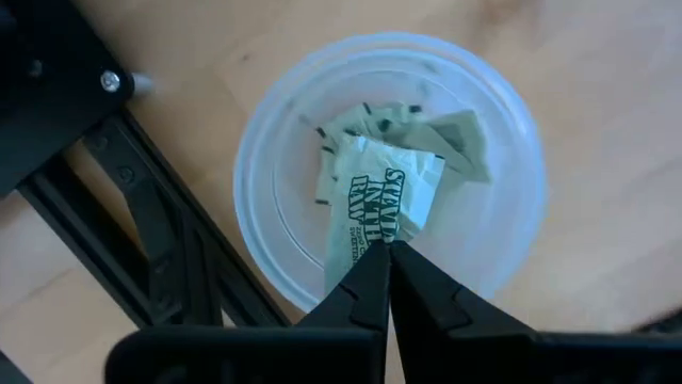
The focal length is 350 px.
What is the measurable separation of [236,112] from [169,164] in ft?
0.17

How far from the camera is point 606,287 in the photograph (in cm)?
22.1

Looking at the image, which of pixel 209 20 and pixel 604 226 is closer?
pixel 209 20

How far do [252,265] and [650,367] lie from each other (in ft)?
0.68

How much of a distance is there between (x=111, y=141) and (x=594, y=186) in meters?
0.28

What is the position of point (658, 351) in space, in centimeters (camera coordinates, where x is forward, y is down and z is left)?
(3.3, 1.5, -3.1)

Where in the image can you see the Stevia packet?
[384,237]

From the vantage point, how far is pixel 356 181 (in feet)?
0.40

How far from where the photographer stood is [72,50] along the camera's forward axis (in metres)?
0.17

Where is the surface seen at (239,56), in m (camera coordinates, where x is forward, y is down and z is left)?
(0.191, -0.077, 0.058)

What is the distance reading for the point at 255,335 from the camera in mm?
35

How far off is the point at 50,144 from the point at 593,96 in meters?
0.30

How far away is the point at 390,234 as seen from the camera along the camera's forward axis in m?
0.11

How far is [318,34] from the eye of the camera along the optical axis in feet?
0.61

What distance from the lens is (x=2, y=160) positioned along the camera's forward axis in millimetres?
183

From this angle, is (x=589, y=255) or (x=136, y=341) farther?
(x=589, y=255)

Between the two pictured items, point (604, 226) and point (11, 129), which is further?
point (604, 226)

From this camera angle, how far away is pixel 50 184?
0.628 ft
